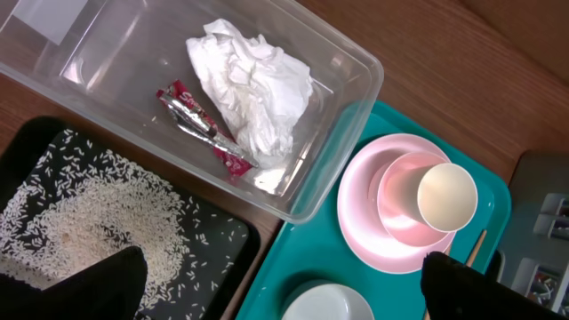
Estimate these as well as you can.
Q1. Would it be wrong to say the cup is in the right half of the picture?
A1. no

Q2. Suppose someone rolled the cup directly at the red wrapper. Would it head toward the left or right of the photo?
A2. left

